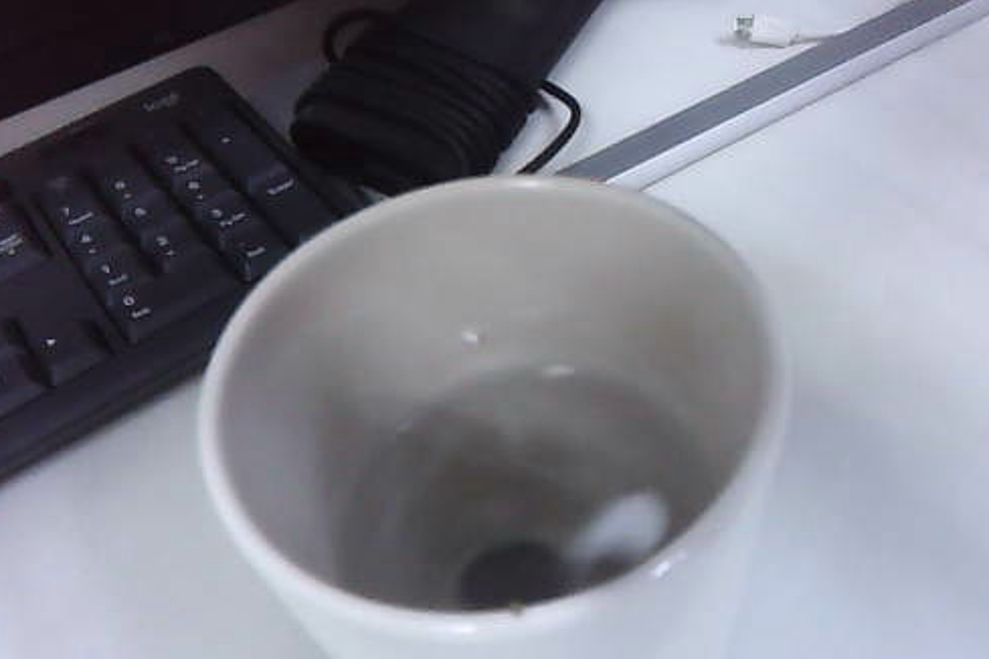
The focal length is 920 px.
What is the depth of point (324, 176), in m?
0.318
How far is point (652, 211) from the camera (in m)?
0.150
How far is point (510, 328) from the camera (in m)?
0.172
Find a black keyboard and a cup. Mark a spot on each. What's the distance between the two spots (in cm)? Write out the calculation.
Black keyboard: at (83, 267), depth ≈ 29.6 cm
Cup: at (492, 409), depth ≈ 18.4 cm
Gap in the image plane ≈ 14.9 cm
Depth gap = 29.6 - 18.4 = 11.2 cm
Distance = √(gap in the image plane² + depth gap²) = √(14.9² + 11.2²) = 18.6 cm
